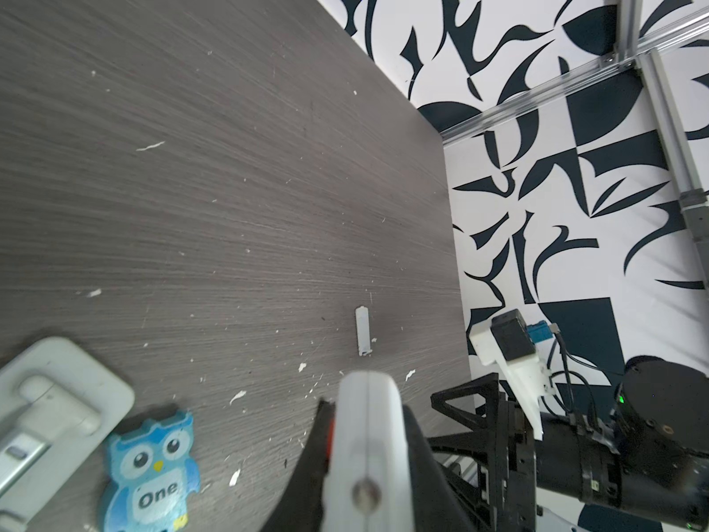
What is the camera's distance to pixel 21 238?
187 mm

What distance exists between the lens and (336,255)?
15.98 inches

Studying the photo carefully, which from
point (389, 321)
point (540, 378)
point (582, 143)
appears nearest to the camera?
point (540, 378)

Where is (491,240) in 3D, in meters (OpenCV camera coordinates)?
(0.361, -0.064, 0.770)

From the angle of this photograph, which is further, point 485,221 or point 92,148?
point 485,221

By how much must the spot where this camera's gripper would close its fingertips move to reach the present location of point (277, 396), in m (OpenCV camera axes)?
(-0.079, 0.075, 0.211)

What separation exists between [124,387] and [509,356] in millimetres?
284

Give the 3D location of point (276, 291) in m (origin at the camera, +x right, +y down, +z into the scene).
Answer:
(-0.083, 0.025, 0.324)

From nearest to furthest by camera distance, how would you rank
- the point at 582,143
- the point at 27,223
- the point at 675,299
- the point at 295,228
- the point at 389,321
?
the point at 27,223
the point at 295,228
the point at 389,321
the point at 675,299
the point at 582,143

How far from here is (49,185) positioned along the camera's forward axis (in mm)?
200

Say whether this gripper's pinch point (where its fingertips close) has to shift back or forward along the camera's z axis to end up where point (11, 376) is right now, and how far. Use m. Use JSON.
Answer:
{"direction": "forward", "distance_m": 0.073}

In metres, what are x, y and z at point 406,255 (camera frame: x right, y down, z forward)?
(0.098, -0.019, 0.557)

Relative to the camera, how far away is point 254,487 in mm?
276

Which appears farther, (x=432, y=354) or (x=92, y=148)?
(x=432, y=354)

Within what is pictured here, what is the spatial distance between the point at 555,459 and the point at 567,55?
76.4 cm

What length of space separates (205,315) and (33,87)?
18.4 cm

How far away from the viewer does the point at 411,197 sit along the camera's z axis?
0.616 metres

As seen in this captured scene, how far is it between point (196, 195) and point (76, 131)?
0.085m

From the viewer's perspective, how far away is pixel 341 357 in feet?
1.262

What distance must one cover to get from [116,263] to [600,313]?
80.1 centimetres

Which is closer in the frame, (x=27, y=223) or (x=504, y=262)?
(x=27, y=223)

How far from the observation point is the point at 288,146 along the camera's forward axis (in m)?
0.366

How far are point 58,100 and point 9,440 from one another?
0.198 metres

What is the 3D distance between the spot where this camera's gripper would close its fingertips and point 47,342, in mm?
202

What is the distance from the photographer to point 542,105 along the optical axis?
2.370 ft

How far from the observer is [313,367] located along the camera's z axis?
0.347 meters

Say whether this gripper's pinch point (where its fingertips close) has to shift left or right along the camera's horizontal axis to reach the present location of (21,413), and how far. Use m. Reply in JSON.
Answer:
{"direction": "left", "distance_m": 0.179}
